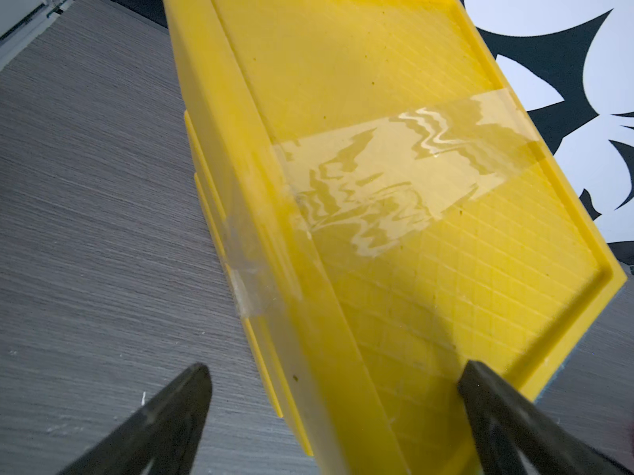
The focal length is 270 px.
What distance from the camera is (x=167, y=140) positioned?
0.32 meters

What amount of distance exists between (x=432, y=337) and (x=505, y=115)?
137 millimetres

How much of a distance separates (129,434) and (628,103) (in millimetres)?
555

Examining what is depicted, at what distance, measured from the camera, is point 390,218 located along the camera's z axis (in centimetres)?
10.1

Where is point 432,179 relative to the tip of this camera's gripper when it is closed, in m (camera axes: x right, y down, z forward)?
(0.046, -0.072, 0.018)

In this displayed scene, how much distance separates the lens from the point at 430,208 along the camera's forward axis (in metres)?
0.11

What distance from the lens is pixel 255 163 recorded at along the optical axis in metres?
0.08

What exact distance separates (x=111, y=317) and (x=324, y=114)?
262 mm

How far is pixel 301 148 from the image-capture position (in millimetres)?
98

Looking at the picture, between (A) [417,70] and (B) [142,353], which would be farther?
(B) [142,353]

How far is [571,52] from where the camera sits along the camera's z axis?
290 millimetres

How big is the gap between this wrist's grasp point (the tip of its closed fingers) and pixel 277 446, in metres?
0.22

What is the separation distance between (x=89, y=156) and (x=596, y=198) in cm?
76.8

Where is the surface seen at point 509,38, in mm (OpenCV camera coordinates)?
(227, -220, 294)

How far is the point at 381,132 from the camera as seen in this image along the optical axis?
113 millimetres

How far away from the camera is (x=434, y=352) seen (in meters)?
0.09

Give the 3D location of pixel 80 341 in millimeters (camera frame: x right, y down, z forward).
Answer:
(-200, 82, 240)

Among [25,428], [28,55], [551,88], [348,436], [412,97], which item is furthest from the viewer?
[551,88]

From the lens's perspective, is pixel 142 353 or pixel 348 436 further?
pixel 142 353

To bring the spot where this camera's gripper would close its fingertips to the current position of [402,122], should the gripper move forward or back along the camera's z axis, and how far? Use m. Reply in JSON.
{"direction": "forward", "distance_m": 0.023}

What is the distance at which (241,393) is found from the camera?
26.4cm

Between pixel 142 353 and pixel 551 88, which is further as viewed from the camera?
pixel 551 88

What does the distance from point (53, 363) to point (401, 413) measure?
0.28 meters

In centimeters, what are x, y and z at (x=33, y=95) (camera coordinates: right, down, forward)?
(-29.2, -13.8, 28.6)

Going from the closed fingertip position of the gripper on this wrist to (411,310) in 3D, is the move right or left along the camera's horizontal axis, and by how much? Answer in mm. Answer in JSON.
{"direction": "right", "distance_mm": 28}

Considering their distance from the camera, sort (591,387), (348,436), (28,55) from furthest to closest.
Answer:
(591,387) → (28,55) → (348,436)

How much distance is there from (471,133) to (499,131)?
25mm
